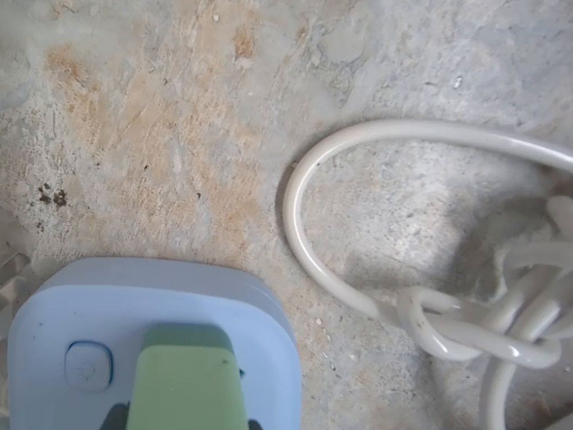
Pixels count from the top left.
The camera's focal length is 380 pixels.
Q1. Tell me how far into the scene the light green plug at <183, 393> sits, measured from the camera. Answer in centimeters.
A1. Its depth is about 7.9 centimeters.

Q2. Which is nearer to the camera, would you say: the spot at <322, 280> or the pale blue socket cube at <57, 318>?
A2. Pretty sure it's the pale blue socket cube at <57, 318>.

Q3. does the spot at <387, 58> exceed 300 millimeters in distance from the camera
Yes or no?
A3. no

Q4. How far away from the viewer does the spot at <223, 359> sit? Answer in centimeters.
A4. Roughly 9.3 centimeters from the viewpoint.

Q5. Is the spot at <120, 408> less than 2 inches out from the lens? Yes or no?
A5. no

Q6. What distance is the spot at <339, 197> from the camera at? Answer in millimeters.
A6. The spot at <339, 197> sits about 140 millimeters away.

